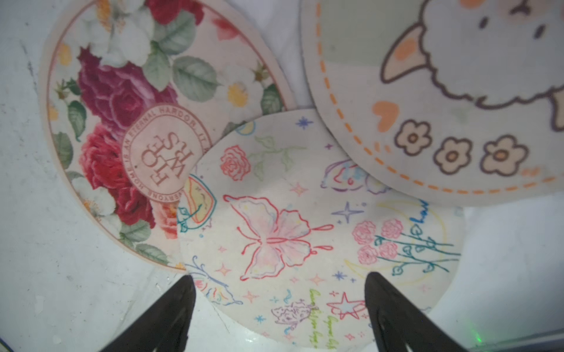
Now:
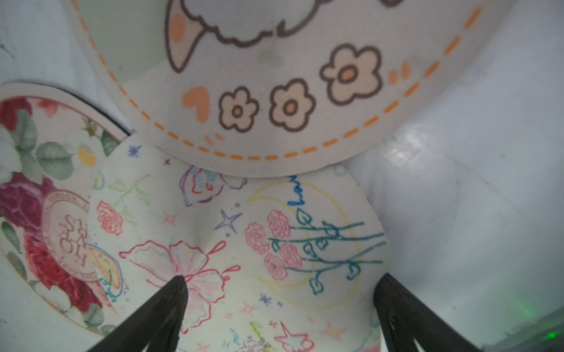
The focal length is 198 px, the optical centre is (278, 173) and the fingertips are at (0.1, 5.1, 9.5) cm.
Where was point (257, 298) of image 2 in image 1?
[332, 273]
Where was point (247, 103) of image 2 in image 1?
[423, 136]
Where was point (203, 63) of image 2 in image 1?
[408, 88]
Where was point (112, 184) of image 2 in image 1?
[262, 137]
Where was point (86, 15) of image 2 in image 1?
out of view
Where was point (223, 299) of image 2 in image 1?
[298, 267]
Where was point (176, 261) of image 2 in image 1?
[279, 224]
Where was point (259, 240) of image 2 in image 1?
[365, 234]
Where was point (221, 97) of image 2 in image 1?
[406, 121]
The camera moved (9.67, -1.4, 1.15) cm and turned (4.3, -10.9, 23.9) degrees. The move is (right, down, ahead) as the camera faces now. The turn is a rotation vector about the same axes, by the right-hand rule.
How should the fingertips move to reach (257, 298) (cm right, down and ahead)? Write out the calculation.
Same point in image 1: (332, 273)
Lens distortion: small
With the camera's turn undone = (332, 273) rotated by (-4.3, 10.9, -23.9) degrees = (423, 259)
Parallax in x = 423 − 257 = 166 px
Pixels from centre = 423 − 278 = 145 px
Depth = (focal length × move right − pixels from centre × move ahead) / parallax = (198 × 9.67 − 145 × 1.15) / 166 = (1914.66 − 166.75) / 166 = 1747.91 / 166 = 10.5 cm
Right of the camera ≈ -1.1 cm
Down from the camera ≈ 6.2 cm
From the fingertips = (right, down, depth) − fingertips = (-1.1, 6.2, 10.5) − (0.1, 5.1, 9.5) = (-1.2, 1.1, 1.0) cm
Between the fingers? maybe
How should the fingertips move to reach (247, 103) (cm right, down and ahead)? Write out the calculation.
Same point in image 1: (423, 136)
Lens distortion: small
With the camera's turn undone = (423, 136) rotated by (-4.3, 10.9, -23.9) degrees = (454, 74)
Parallax in x = 454 − 247 = 207 px
Pixels from centre = 454 − 278 = 176 px
Depth = (focal length × move right − pixels from centre × move ahead) / parallax = (198 × 9.67 − 176 × 1.15) / 207 = (1914.66 − 202.4) / 207 = 1712.26 / 207 = 8.3 cm
Right of the camera ≈ -1.3 cm
Down from the camera ≈ -2.7 cm
From the fingertips = (right, down, depth) − fingertips = (-1.3, -2.7, 8.3) − (0.1, 5.1, 9.5) = (-1.4, -7.8, -1.2) cm
Between the fingers? no
